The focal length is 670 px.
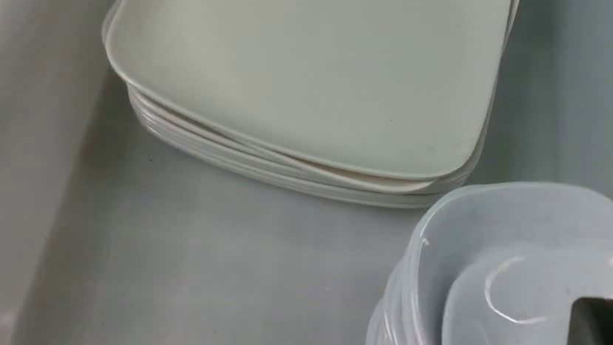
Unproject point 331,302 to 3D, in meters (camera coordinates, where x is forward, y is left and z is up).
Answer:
(0.431, -0.016, -0.084)

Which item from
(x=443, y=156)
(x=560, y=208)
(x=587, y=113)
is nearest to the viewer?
(x=560, y=208)

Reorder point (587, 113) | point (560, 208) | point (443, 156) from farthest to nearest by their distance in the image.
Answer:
1. point (587, 113)
2. point (443, 156)
3. point (560, 208)

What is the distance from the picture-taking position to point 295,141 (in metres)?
0.398

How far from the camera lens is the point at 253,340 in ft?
1.369

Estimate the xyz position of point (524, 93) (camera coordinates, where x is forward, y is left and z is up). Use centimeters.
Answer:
(52.0, -17.3, 6.3)

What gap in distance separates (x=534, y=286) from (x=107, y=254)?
26.2 cm

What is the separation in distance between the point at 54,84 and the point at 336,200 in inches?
7.48

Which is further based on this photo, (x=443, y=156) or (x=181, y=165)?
(x=181, y=165)

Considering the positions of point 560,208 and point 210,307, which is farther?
point 210,307

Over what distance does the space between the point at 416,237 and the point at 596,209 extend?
0.096 metres

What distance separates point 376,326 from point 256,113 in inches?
5.65

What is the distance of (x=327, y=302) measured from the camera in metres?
0.431

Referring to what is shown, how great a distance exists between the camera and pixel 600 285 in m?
0.321

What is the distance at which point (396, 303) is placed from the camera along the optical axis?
1.051 feet

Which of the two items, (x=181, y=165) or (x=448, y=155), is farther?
(x=181, y=165)

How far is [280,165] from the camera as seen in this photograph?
0.414 meters

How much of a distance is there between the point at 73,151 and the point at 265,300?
16.2 centimetres

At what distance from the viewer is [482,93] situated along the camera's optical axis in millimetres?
426

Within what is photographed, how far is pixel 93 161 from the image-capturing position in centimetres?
46.5

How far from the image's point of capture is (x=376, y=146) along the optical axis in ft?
1.321

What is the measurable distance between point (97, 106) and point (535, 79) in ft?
1.093

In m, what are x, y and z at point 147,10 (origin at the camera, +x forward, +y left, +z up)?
(0.424, 0.097, 0.100)
